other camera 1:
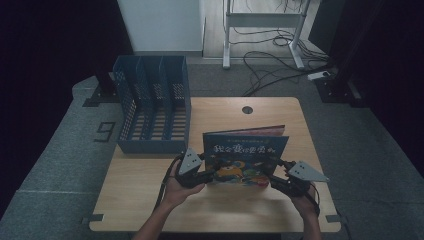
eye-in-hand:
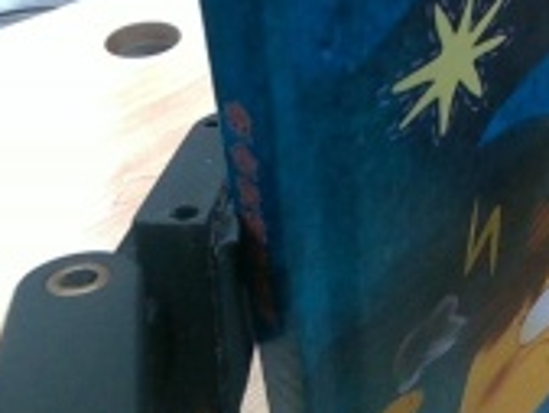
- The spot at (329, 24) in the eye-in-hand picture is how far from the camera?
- 6.0 centimeters.
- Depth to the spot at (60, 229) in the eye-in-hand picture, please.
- 35.0 centimeters.
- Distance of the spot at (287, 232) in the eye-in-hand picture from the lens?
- 7.4 centimeters.
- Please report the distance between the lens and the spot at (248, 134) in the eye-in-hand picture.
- 6.9 centimeters.
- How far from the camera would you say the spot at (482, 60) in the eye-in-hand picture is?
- 7.6 centimeters.
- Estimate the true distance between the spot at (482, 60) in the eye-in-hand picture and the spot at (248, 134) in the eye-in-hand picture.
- 2.8 centimeters.
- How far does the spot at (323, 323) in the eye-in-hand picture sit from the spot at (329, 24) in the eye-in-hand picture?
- 3.5 centimeters.
